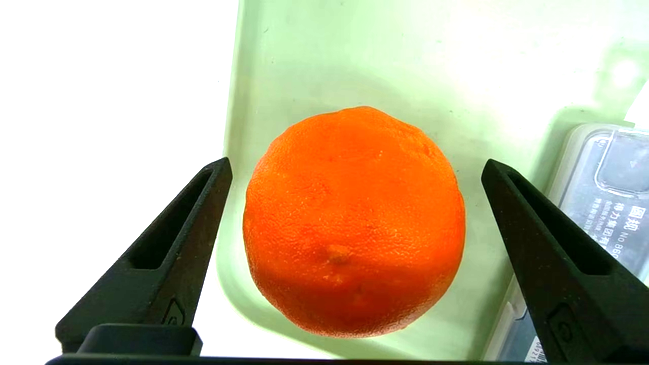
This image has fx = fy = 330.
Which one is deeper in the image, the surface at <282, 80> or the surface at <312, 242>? Probably the surface at <282, 80>.
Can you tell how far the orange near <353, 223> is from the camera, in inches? Approximately 3.1 inches.
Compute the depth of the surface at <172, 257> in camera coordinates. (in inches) Depth: 3.0 inches.
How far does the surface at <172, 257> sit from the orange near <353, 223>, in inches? Close to 1.7 inches.
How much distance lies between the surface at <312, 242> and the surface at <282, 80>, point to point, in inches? Approximately 3.7 inches.
